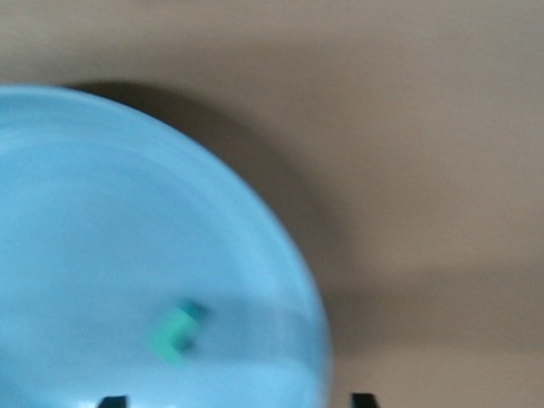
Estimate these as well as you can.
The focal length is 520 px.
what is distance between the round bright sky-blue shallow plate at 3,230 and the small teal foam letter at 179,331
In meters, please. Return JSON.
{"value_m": 0.082}
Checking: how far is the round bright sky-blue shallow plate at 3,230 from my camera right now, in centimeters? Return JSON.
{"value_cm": 20.7}
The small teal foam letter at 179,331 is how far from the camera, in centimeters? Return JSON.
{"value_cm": 20.7}
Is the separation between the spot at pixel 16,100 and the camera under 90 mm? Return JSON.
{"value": false}
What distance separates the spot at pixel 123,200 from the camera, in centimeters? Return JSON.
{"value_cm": 19.6}
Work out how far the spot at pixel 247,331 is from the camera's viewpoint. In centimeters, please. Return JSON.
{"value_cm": 20.7}
